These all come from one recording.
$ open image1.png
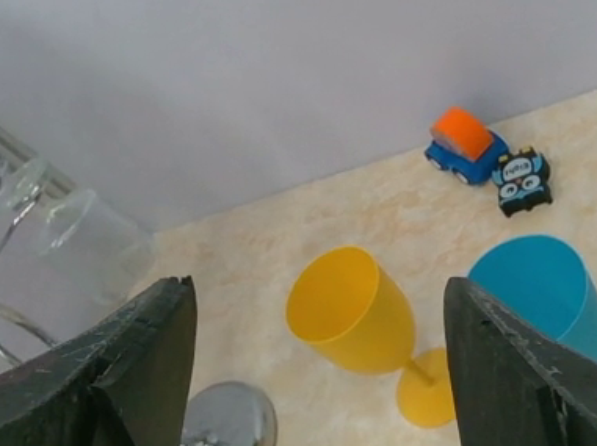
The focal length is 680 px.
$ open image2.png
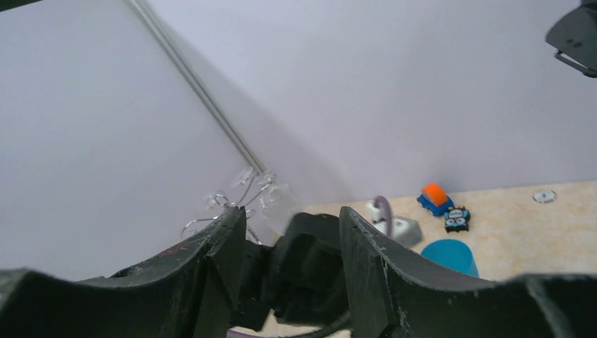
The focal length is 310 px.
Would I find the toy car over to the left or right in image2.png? Right.
